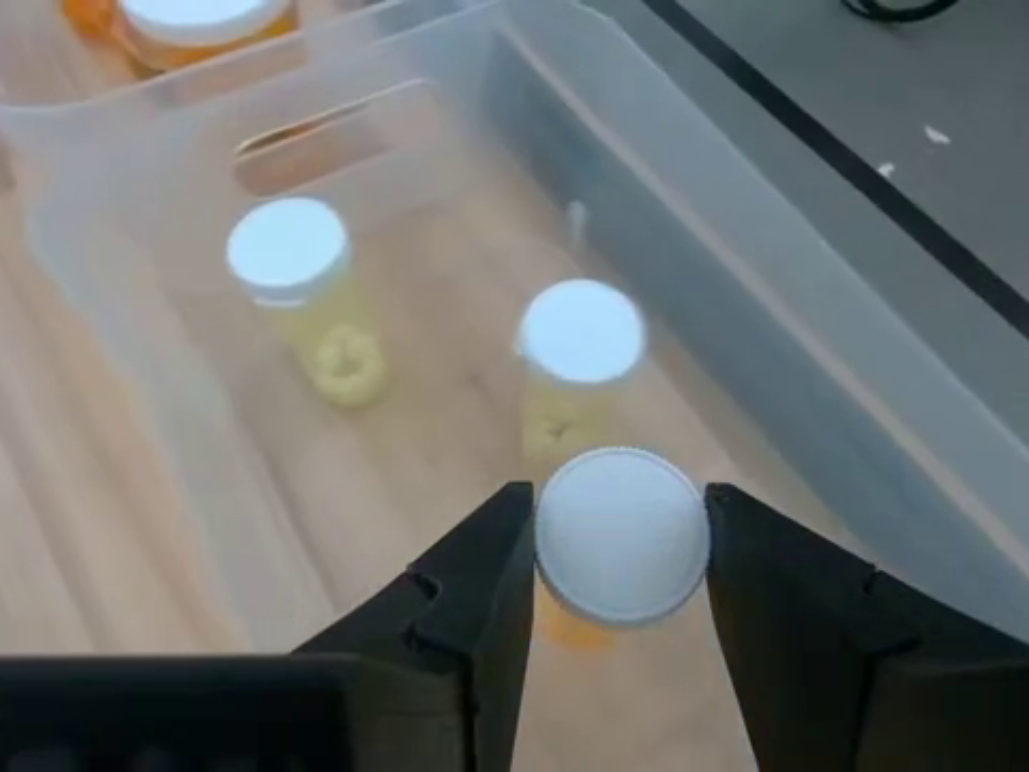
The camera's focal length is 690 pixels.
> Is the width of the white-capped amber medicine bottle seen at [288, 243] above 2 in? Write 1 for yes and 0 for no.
0
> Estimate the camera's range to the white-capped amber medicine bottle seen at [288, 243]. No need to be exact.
0.16 m
